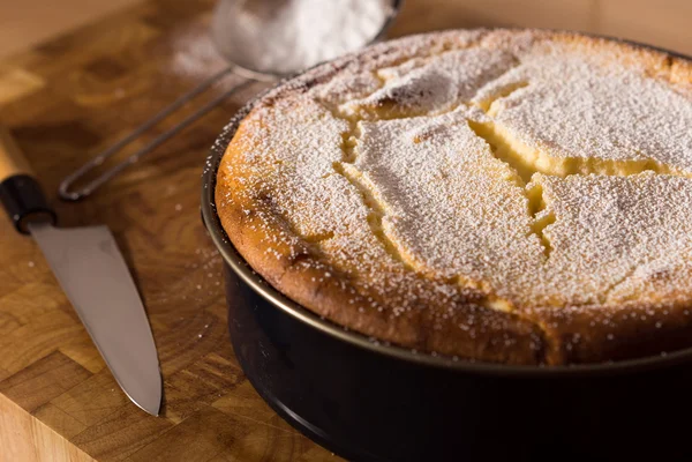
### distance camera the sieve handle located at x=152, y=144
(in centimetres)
It's roughly 66.6 centimetres from the lens.

